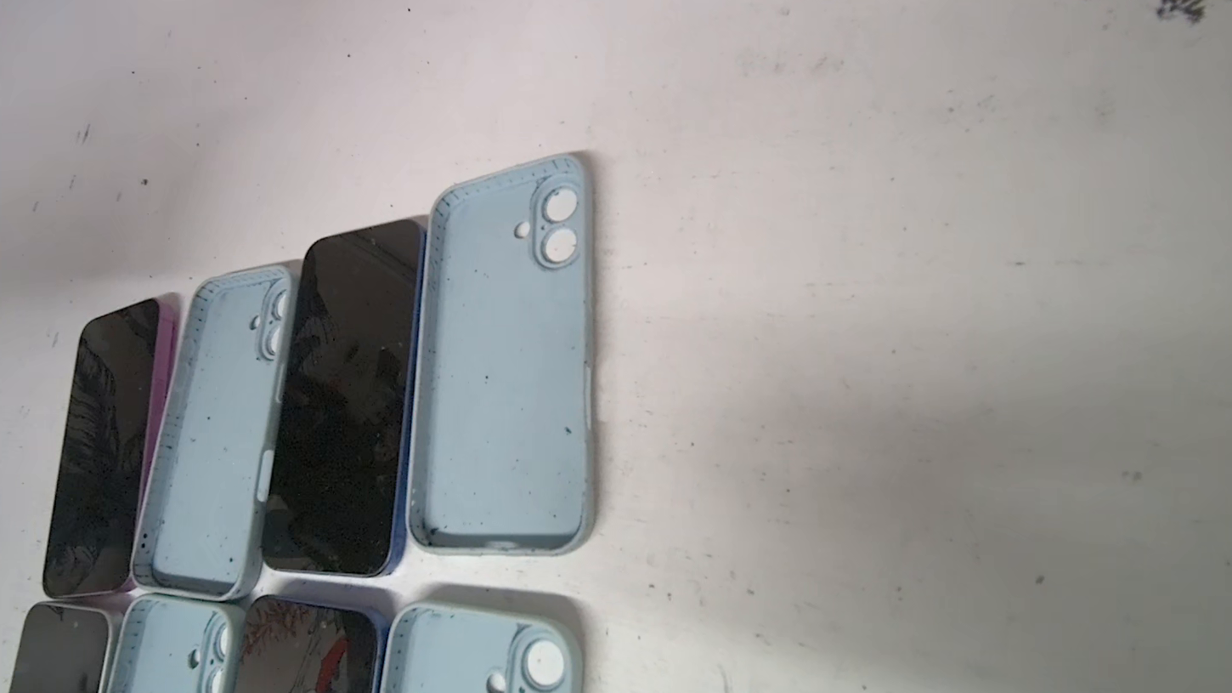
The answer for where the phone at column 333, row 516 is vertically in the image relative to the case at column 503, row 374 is down.
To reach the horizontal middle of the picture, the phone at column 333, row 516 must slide right.
